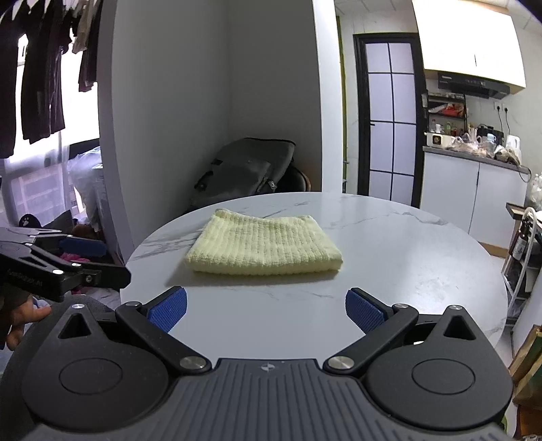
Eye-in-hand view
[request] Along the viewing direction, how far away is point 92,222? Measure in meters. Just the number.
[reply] 1.613
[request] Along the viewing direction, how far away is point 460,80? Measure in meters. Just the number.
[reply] 1.333
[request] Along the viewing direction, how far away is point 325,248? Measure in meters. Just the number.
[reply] 0.299
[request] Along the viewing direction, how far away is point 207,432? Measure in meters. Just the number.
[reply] 0.032
